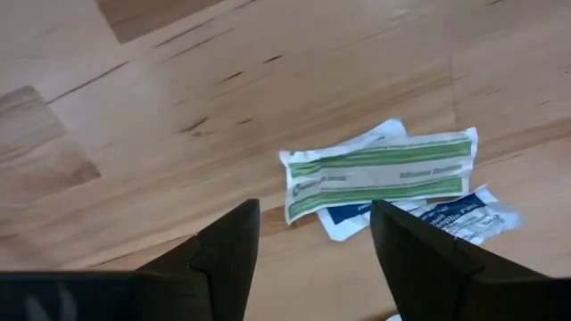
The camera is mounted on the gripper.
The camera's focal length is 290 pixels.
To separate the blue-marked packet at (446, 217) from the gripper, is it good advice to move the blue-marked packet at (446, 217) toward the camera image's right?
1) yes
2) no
1

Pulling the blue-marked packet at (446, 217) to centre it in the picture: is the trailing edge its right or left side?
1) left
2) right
2

